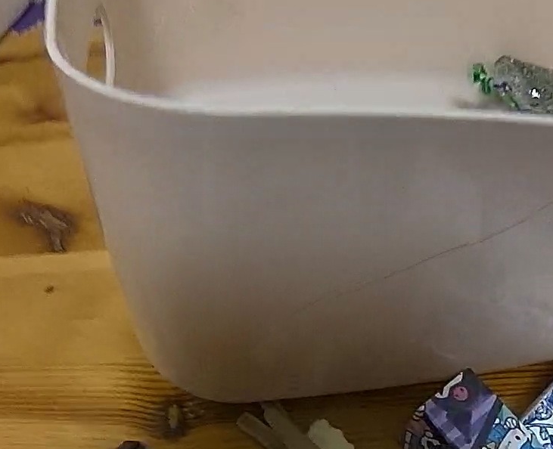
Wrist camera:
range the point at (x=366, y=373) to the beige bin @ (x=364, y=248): 6.0 centimetres
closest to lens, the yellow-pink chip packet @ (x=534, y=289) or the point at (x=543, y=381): No yellow-pink chip packet in this image
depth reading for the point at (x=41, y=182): 24.5 centimetres
